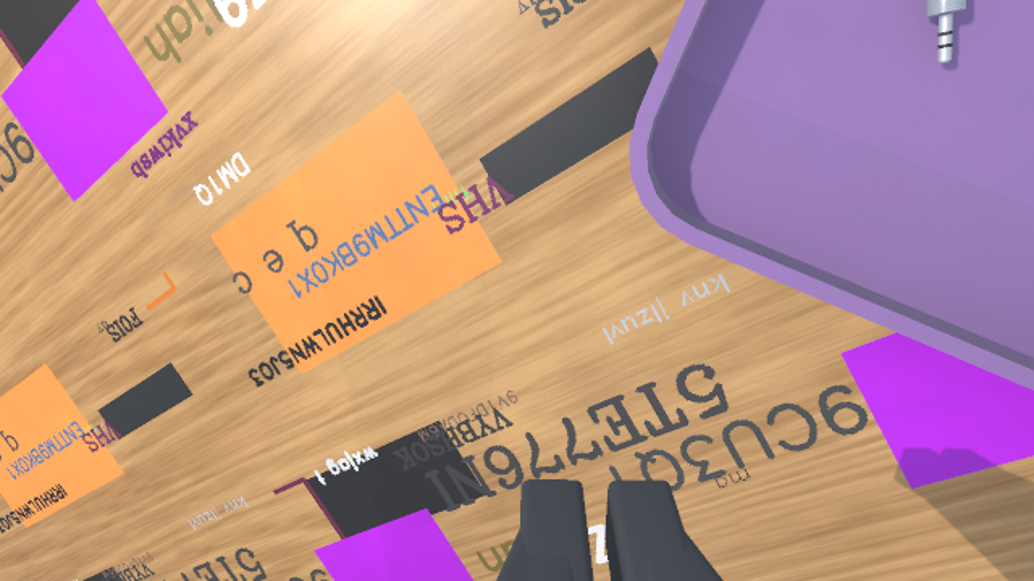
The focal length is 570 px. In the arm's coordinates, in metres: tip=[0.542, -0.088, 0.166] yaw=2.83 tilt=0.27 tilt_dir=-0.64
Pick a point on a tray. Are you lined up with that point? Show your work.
Tray: pixel (857, 160)
Going straight down, the gripper lands at: (650, 273)
Error right in the image ≈ 0.065 m
Error up in the image ≈ 0.045 m
Image right, in the arm's axes = (cos(yaw), sin(yaw)) = (cos(2.83), sin(2.83)) = (-0.952, 0.307)
Image up, in the arm's axes = (-sin(yaw), cos(yaw)) = (-0.307, -0.952)
Move = error right × image right + error up × image up = 0.065 × (-0.952, 0.307) + 0.045 × (-0.307, -0.952) = (-0.076, -0.023) m
Goal = tip + move = (0.542, -0.088) + (-0.076, -0.023) = (0.466, -0.111) m
Length of the move = √((-0.076)² + (-0.023)²) = 0.079 m
Lined up (within 0.02 m)? 0.079 ≥ 0.02, so no
